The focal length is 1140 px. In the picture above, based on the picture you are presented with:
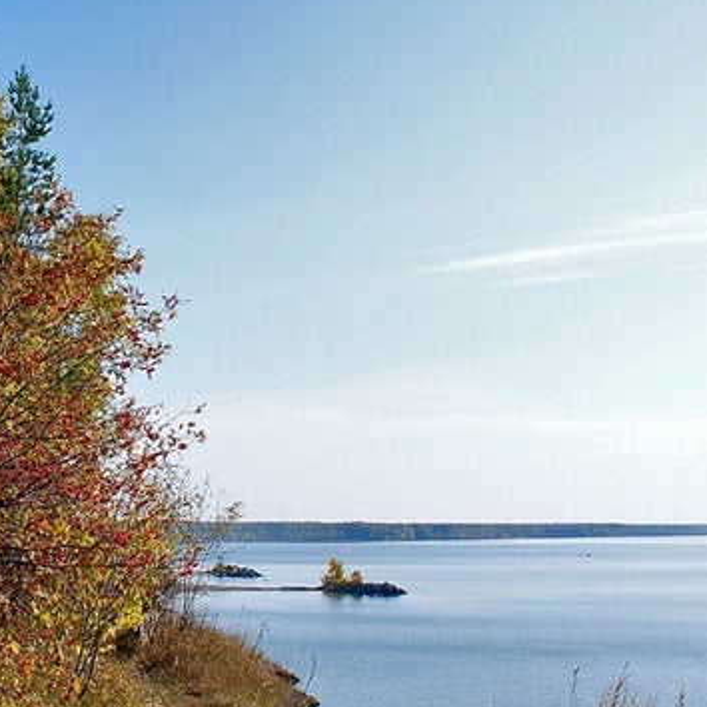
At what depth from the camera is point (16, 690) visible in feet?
29.3

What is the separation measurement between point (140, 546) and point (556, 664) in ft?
93.9

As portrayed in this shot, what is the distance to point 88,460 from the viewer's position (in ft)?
31.0

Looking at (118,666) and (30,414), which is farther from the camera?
(118,666)

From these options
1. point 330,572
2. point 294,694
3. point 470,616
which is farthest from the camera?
point 330,572

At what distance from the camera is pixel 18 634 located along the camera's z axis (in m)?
9.18

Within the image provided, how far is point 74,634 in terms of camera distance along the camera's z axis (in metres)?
11.9

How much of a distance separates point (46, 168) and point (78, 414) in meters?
18.8

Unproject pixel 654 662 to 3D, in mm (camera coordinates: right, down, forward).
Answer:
(9962, 10233, 37441)

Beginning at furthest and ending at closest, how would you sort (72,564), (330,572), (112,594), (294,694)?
(330,572), (294,694), (112,594), (72,564)

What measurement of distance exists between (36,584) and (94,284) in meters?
2.66

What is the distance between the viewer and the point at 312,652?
40.4 m

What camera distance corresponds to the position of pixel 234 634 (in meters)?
27.1

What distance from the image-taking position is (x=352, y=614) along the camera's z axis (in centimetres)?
6161

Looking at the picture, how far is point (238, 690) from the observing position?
20.0 m

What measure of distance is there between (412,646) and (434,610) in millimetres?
22950

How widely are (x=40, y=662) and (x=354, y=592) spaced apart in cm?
7079

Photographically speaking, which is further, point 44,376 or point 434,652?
point 434,652

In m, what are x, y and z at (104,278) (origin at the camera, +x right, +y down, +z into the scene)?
(-2.25, -0.67, 10.43)

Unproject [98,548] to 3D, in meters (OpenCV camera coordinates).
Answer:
(-2.00, 1.53, 9.05)

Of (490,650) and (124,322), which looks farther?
(490,650)

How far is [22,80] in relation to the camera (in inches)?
1116

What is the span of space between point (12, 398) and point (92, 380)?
6.17ft
